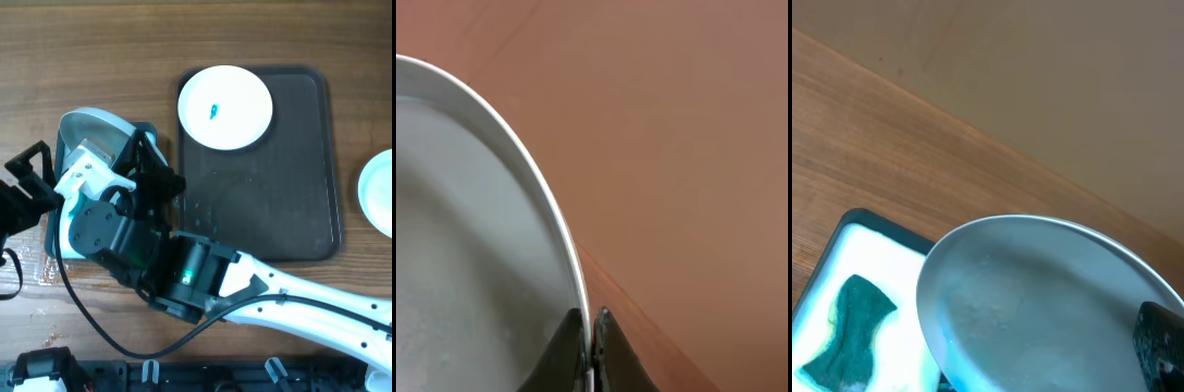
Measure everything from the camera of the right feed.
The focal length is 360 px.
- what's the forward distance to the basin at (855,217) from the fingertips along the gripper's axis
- Roughly 328mm
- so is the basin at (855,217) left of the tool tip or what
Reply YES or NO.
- YES
